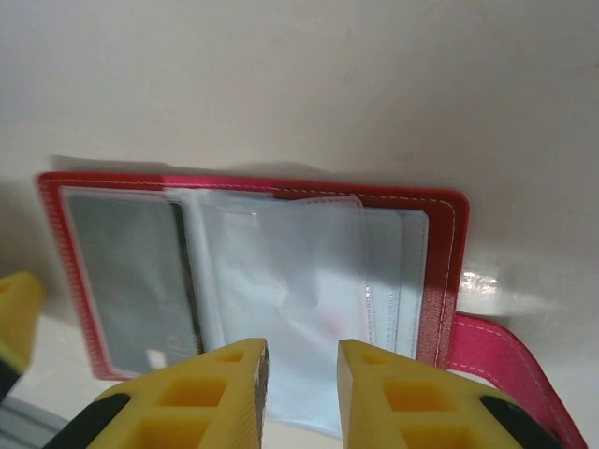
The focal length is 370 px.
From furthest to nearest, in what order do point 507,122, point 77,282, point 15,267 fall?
point 15,267 → point 77,282 → point 507,122

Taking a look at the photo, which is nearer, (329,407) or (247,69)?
(247,69)

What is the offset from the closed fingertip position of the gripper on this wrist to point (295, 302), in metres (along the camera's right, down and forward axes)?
(-0.002, -0.006, 0.038)

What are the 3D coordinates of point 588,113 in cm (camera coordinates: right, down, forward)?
(7.1, -2.7, 8.9)

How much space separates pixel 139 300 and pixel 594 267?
0.161 metres

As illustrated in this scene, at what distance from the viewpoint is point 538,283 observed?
0.349 ft

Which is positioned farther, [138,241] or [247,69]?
[138,241]

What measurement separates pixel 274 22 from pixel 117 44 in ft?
0.189

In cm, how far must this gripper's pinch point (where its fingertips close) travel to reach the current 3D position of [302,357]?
4.9

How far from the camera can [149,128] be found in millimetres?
131

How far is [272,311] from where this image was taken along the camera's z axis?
13.7cm

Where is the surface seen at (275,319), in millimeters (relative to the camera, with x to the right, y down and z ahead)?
(-8, 36, 138)

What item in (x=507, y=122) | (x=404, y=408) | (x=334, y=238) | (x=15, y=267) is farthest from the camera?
(x=15, y=267)

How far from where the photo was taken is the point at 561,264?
0.337ft

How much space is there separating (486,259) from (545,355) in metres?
0.037

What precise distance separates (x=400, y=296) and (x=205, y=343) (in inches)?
3.29

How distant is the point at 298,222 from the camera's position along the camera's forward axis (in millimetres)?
121

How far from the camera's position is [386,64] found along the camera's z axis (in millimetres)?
100

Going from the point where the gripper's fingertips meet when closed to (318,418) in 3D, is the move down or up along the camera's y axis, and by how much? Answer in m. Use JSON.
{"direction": "down", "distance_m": 0.045}

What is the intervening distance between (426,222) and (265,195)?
0.052 m

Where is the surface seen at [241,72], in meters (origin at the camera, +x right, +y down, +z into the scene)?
(-0.017, -0.047, 0.113)

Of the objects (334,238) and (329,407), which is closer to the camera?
(334,238)

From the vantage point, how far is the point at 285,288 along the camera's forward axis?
5.15 inches

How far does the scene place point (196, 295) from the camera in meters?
0.146

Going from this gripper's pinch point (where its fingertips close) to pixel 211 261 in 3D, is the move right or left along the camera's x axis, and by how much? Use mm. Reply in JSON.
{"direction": "left", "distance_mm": 34}

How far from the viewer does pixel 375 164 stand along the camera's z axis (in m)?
0.110

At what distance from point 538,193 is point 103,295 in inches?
6.67
